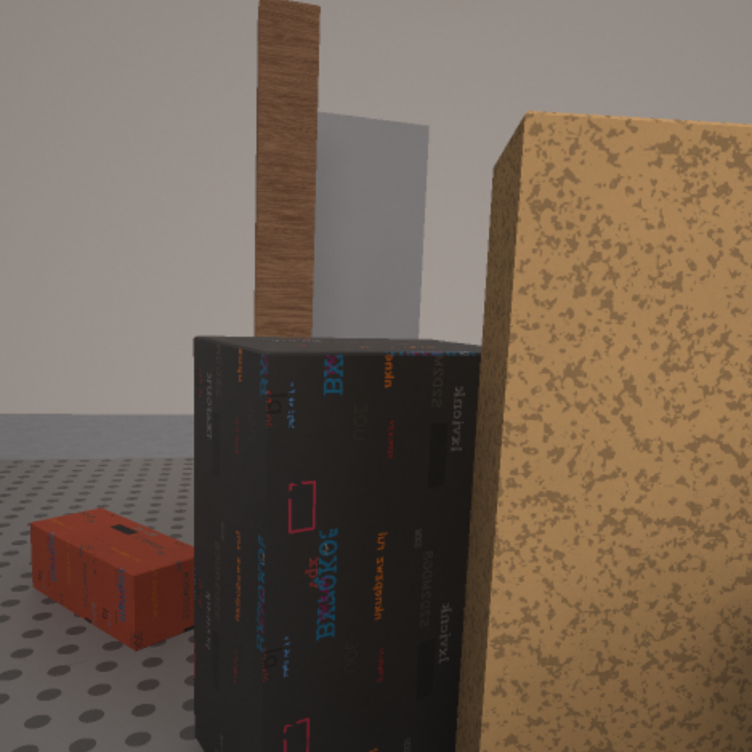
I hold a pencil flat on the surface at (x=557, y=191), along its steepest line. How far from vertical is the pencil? 0 degrees
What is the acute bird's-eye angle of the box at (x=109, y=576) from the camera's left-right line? 42 degrees
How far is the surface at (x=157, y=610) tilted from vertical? 0 degrees
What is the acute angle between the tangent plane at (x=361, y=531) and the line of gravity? 0 degrees
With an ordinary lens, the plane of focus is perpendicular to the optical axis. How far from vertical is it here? 6 degrees
